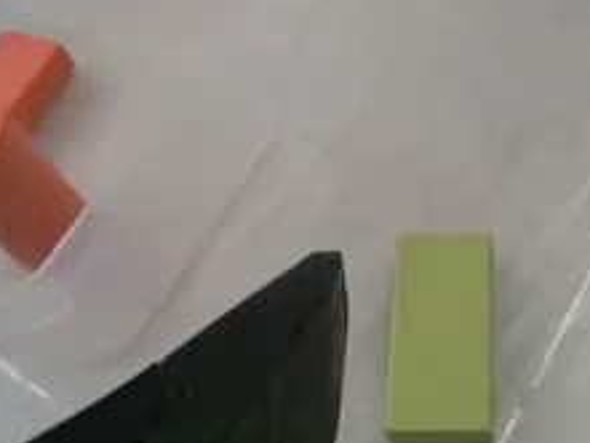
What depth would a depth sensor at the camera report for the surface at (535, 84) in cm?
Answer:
About 29.7 centimetres from the camera.
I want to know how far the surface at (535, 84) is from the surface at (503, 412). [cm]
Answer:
Close to 11.8 centimetres.
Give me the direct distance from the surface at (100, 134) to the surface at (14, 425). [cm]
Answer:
roughly 10.7 centimetres
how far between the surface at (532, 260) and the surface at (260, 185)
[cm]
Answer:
9.7 centimetres or so.
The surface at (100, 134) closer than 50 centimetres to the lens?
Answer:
yes
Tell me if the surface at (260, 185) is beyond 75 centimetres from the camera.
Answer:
no
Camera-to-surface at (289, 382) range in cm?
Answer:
7.9 centimetres.
